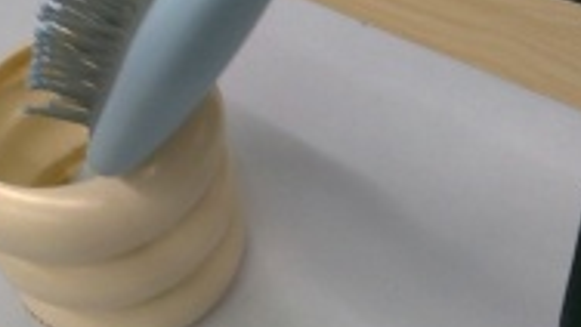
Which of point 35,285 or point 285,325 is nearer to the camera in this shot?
point 35,285

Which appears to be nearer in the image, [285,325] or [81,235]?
[81,235]

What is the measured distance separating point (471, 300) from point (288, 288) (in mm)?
70

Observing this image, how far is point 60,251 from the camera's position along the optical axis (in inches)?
8.05

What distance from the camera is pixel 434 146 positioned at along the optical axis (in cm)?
32.8

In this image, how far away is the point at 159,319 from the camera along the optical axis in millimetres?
251

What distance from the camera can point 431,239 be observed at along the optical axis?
0.298m

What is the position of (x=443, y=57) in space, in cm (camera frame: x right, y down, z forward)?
(7.7, -5.5, 36.6)

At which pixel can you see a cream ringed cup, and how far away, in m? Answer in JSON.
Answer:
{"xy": [109, 229], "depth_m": 0.203}

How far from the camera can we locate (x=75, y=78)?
0.534ft

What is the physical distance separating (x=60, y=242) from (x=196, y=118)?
5.9 cm

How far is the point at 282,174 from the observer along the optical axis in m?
0.323

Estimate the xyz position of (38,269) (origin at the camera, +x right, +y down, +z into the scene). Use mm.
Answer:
(-86, 37, 219)

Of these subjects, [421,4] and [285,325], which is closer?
[285,325]

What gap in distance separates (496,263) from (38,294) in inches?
7.10

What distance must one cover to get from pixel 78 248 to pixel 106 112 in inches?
2.48

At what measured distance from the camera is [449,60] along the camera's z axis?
36.4 cm

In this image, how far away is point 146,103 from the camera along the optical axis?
153 millimetres
